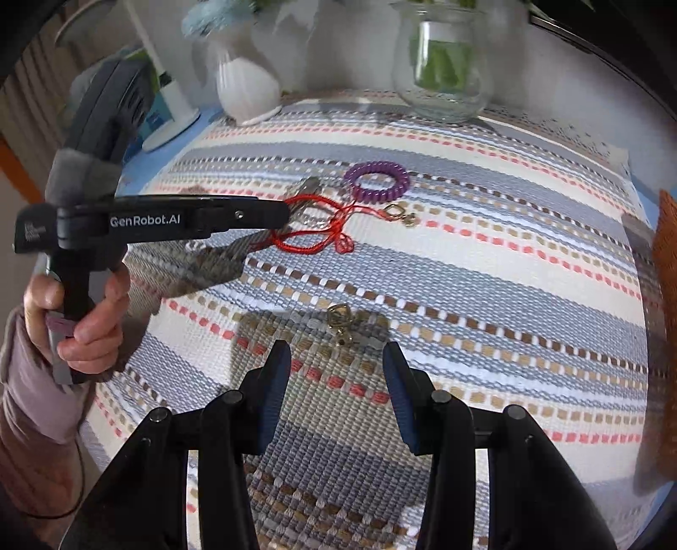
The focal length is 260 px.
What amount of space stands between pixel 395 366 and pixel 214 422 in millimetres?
72

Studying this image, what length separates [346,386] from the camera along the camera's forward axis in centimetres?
13.3

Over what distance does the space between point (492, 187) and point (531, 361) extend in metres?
0.150

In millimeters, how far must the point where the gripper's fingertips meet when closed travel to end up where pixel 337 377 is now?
17

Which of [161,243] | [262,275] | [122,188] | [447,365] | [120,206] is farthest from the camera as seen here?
[122,188]

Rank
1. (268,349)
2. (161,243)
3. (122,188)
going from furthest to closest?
(122,188)
(161,243)
(268,349)

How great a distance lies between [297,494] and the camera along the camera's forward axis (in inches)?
4.09

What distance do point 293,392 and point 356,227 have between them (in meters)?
0.121

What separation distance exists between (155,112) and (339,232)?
67.7 centimetres

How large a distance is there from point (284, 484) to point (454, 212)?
21.6cm

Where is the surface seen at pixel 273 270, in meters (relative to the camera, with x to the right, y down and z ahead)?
(-0.045, -0.008, 0.180)

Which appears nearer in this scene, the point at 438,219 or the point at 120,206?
the point at 120,206

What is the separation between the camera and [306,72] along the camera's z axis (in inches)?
13.42

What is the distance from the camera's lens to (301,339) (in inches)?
5.93

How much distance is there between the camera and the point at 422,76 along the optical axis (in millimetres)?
220

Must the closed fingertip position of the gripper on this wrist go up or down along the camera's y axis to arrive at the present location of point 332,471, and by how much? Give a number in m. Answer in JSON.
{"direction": "down", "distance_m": 0.063}

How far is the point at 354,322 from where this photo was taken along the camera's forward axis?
0.152m

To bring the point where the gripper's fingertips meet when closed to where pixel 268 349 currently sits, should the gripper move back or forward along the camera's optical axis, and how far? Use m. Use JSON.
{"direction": "forward", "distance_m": 0.021}

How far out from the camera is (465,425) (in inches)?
2.39

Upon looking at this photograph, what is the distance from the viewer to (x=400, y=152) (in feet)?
0.751

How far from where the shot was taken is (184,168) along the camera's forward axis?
0.991ft

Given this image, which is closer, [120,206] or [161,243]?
[120,206]

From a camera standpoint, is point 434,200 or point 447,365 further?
point 434,200

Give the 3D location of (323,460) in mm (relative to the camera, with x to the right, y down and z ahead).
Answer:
(-7, 94, 113)

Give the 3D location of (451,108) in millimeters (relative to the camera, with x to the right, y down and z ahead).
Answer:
(137, -207, 239)

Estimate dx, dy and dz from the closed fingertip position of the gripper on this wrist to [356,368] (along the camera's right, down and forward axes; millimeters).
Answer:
(10, 11, 8)

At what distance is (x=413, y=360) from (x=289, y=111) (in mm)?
378
